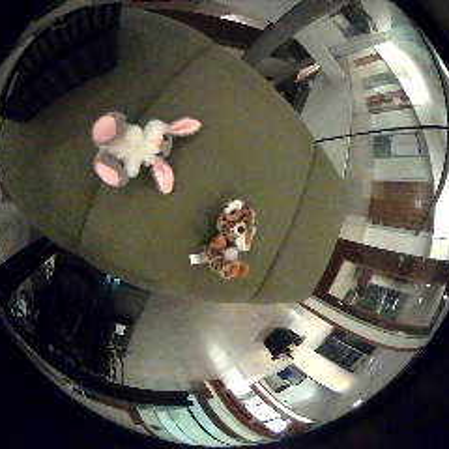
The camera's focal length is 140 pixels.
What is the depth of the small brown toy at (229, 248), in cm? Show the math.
True size ≈ 14.9 cm
Edges: (215, 270), (254, 213)
Size in the image = √((254 − 215)² + (270 − 213)²) = 69 px
Distance from the camera = focal length × true size / size in the image = 140 × 14.9 / 69 = 30.2 cm
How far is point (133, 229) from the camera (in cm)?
26.9
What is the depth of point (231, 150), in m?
0.357
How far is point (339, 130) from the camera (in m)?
2.159
